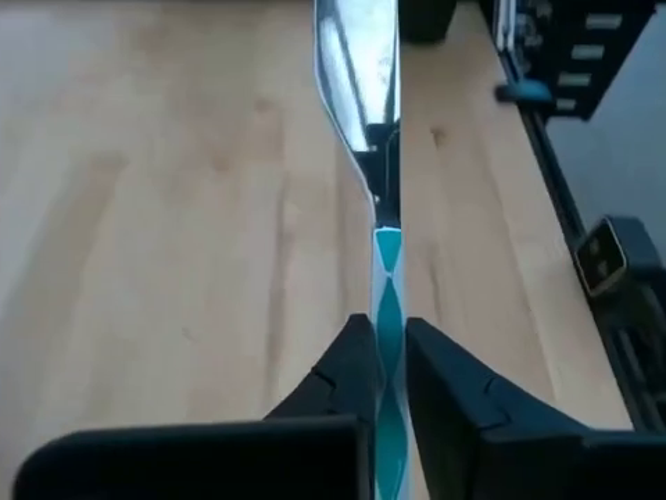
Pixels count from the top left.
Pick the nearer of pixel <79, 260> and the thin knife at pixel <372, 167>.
The thin knife at pixel <372, 167>
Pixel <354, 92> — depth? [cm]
Approximately 11.1 centimetres
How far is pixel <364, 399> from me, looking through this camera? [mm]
Approximately 66 millimetres
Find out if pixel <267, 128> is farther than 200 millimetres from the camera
Yes
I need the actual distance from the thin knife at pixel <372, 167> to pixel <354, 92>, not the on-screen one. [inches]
Approximately 0.8 inches
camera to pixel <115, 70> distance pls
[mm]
Approximately 471 millimetres
